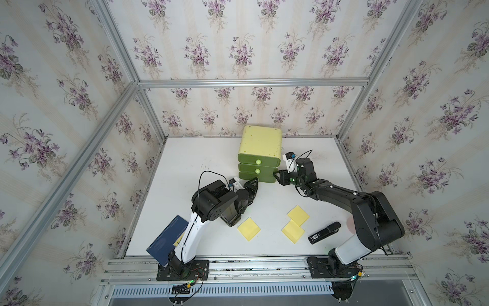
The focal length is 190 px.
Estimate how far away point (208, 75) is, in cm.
96.2
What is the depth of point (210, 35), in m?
0.826
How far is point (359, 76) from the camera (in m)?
0.972
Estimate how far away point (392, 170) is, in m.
0.876
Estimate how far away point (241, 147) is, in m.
0.889
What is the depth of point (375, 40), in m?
0.850
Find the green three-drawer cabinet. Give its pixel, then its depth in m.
(260, 147), 0.883 m
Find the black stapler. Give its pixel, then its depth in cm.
(330, 230), 80.3 cm
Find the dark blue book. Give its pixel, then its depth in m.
(161, 248), 0.789 m
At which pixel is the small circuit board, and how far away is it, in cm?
(180, 288), 72.1 cm
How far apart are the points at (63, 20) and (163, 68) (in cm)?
37.9
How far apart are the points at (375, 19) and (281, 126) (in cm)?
66.7
